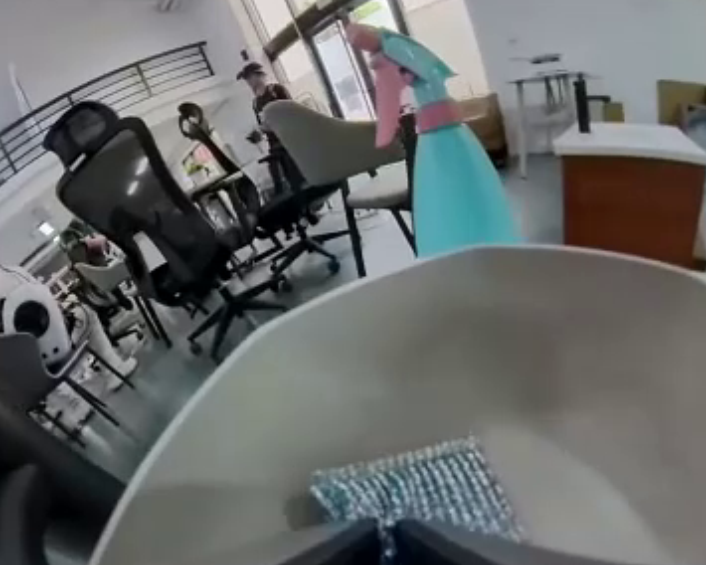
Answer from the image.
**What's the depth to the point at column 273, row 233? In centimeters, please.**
It's 183.0 cm away.

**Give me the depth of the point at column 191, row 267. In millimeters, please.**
Around 1195 mm.

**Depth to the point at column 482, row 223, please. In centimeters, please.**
20.5 cm or so.

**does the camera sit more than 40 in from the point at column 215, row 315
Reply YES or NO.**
YES

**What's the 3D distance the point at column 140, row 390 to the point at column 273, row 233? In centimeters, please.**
123.2 cm

